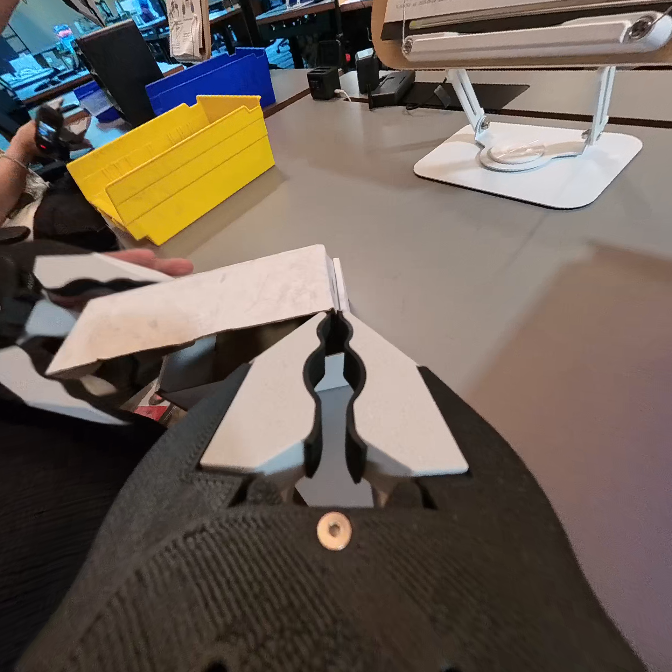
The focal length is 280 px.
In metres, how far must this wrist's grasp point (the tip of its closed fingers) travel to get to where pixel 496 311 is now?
0.17

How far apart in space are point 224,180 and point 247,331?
383mm

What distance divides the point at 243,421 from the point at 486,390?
197 mm

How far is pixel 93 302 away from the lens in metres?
0.18

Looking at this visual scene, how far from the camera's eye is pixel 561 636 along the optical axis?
0.04 m

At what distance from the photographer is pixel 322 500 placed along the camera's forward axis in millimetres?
196

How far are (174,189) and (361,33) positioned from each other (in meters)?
2.25

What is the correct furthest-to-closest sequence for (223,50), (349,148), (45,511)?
(223,50), (349,148), (45,511)

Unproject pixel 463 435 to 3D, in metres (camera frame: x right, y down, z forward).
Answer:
(0.032, 0.025, 0.071)

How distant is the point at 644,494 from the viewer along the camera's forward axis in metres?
0.16

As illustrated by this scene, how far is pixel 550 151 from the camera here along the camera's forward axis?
0.35m

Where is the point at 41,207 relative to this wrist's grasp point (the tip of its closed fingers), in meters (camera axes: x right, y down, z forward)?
(-0.820, -0.343, 0.631)

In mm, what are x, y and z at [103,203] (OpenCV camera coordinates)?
(-408, -233, 495)

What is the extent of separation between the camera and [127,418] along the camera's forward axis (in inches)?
7.81

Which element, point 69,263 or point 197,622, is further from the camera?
point 69,263

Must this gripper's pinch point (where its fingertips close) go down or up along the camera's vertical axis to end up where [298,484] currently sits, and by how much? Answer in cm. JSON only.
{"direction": "down", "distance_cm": 12.2}

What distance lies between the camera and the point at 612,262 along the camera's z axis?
0.829 feet

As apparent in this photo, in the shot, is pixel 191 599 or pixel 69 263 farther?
pixel 69 263

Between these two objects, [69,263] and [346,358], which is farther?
[69,263]

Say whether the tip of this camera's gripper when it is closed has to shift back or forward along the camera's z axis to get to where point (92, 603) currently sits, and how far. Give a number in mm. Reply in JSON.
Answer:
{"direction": "back", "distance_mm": 108}

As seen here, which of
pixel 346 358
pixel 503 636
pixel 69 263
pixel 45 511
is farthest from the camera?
pixel 69 263

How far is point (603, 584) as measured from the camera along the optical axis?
0.14 meters

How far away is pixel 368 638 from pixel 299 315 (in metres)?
0.11

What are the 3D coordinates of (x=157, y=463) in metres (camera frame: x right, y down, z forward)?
(-0.041, 0.029, 0.065)

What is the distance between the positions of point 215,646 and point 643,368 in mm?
283

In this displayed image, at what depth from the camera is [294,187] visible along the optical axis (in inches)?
18.54

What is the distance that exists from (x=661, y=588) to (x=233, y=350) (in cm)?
27.6
